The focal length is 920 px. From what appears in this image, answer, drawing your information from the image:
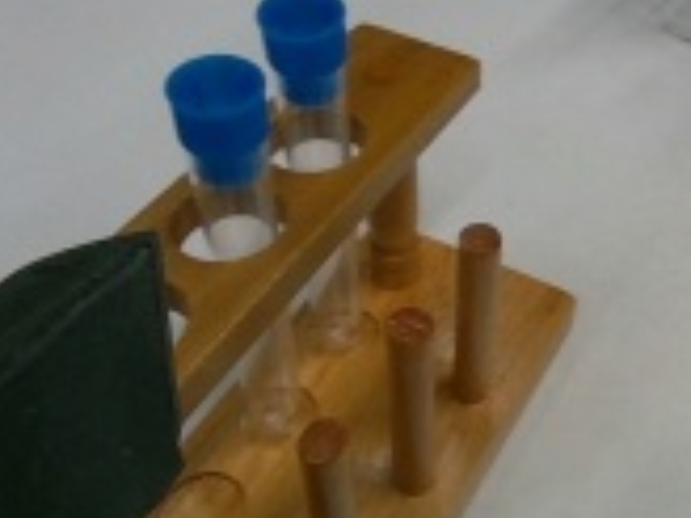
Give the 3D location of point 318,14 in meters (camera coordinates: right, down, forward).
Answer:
(-0.005, -0.046, 0.174)

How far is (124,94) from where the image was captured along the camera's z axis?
0.365 meters

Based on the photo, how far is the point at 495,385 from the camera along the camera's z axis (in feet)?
0.789

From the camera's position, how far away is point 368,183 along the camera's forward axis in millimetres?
196

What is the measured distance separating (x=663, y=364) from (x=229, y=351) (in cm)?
14.3

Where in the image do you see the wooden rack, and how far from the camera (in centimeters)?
(330,427), 16.7 centimeters

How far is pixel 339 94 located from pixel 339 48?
1.2 cm

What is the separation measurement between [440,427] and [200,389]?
0.085m

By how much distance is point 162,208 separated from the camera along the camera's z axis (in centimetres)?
19.2

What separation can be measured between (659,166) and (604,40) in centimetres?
8.3

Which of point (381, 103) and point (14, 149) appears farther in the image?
point (14, 149)

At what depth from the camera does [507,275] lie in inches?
10.48

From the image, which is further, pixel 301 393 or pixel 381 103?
pixel 301 393

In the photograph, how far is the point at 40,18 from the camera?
40.5cm

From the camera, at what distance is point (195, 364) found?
0.539 feet

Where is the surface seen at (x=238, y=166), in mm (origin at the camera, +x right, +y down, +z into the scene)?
(-18, -16, 164)

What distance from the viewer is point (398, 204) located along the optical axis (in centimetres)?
24.3

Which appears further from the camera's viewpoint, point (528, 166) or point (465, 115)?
point (465, 115)
